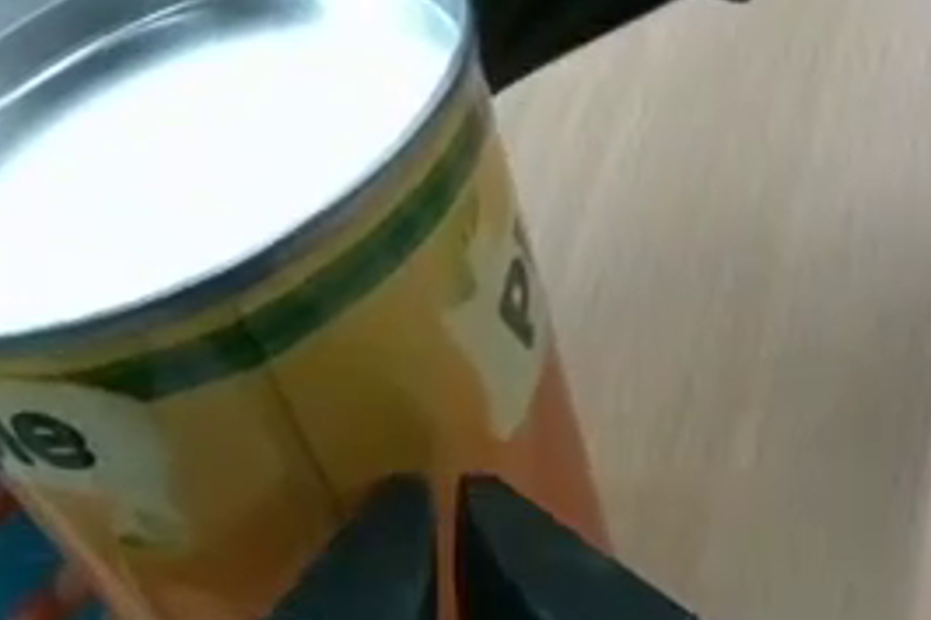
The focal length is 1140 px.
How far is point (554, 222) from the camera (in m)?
0.23
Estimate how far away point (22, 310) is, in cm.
10.1
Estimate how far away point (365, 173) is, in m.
0.09
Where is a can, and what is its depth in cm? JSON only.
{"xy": [183, 250], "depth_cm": 10.0}
